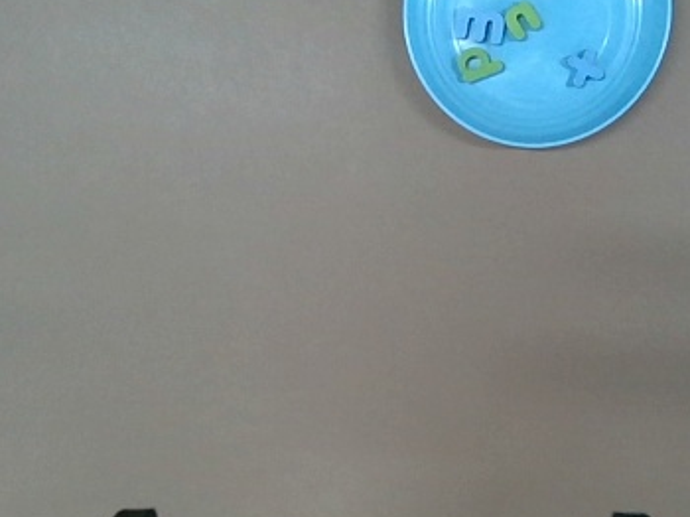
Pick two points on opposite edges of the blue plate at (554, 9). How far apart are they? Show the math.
Actual span ≈ 19.9 cm
Endpoints: (405, 9), (671, 9)
Apparent span = 671 - 405 = 266 px
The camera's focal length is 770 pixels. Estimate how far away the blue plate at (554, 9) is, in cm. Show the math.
Depth = focal length * actual span / apparent span = 770 * 19.9 / 266 = 57.6 cm
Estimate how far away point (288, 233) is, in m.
0.630
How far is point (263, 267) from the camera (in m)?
0.635
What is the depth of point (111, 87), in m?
0.616
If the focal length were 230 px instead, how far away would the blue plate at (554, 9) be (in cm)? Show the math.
Depth = focal length * actual span / apparent span = 230 * 19.9 / 266 = 17.2 cm
